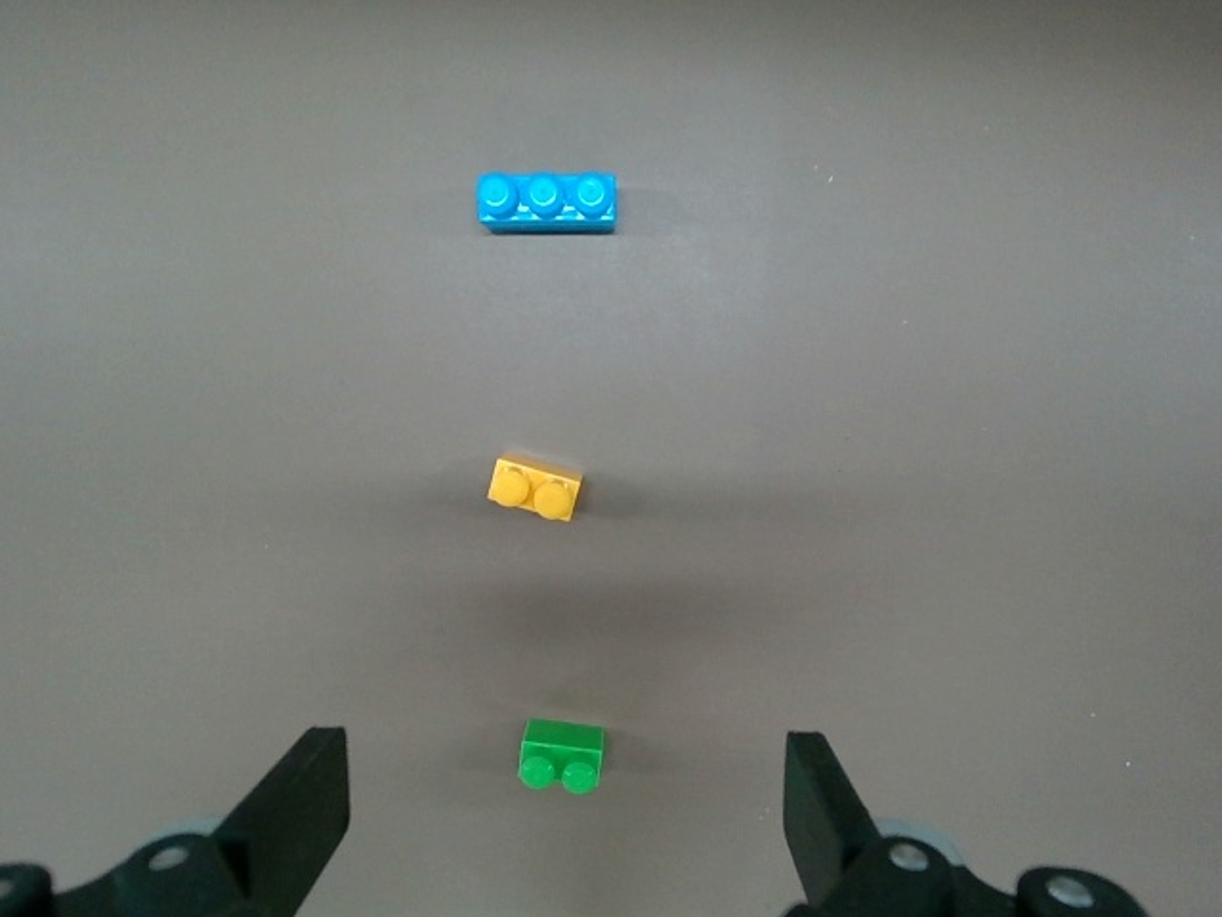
Could you tell me the width of the yellow block? Use cm. Format: JSON
Answer: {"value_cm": 4}
How big is the yellow block along its longest side? Use cm. Format: JSON
Answer: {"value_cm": 6}
